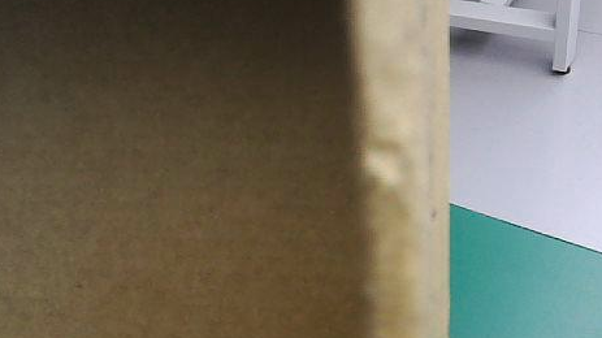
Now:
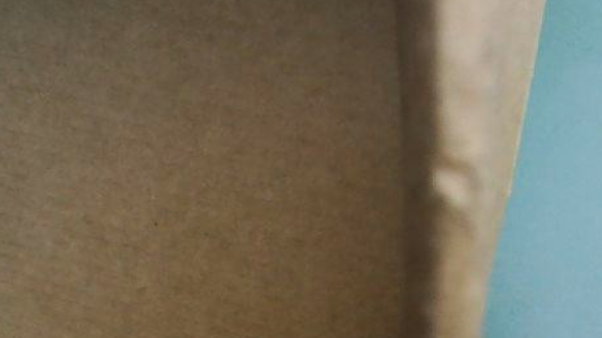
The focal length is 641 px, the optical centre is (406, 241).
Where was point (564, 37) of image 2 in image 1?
[483, 260]
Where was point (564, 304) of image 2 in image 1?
out of view
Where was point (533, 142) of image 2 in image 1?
[458, 319]
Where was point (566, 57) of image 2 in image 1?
[483, 272]
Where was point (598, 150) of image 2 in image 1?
[497, 325]
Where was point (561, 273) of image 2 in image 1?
out of view
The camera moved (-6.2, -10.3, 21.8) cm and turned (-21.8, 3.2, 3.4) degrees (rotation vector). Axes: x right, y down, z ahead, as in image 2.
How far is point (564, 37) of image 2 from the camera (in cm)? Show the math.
Same point in image 1: (483, 260)
Lens distortion: small
With the camera's turn undone = (483, 260) rotated by (21.8, -3.2, -3.4) degrees = (444, 3)
Disparity in x = 444 - 564 = -120 px
Pixels from centre = 444 - 406 = 38 px
Depth = (focal length * move right - pixels from centre * move ahead) / disparity = (641 * (-6.2) - 38 * 21.8) / (-120) = (-3974.2 - 828.4) / (-120) = -4802.6 / (-120) = 40.0 cm
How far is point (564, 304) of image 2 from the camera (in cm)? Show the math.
Same point in image 1: out of view, so can't triangulate
Depth ~ 34.7 cm
